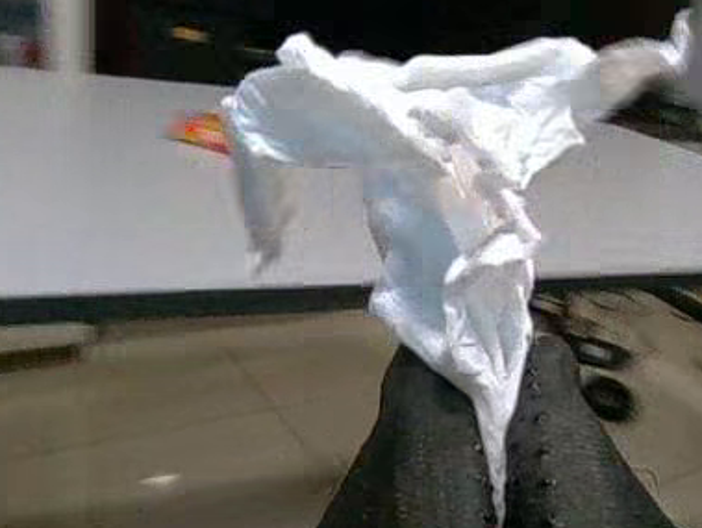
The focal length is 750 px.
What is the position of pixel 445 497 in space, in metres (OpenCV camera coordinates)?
(0.008, 0.019, 0.060)

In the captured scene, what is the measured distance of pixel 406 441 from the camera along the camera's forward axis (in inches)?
2.58

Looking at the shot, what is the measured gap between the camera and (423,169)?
8.5 centimetres

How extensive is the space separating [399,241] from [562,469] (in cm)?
3.4

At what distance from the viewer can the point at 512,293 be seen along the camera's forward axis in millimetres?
79

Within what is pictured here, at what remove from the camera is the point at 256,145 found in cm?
9.3

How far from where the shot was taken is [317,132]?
8.9 cm

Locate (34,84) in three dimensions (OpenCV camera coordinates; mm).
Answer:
(-381, -217, 960)

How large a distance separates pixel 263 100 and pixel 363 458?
0.147 feet

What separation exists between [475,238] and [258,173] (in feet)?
0.10

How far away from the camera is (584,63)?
0.10 meters

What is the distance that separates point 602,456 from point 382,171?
0.133 ft

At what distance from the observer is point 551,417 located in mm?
69

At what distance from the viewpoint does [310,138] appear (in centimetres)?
9.0

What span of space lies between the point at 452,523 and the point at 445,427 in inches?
0.42

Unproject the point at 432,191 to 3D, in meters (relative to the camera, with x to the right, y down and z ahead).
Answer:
(0.009, -0.008, 0.085)

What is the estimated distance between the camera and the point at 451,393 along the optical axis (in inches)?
2.79
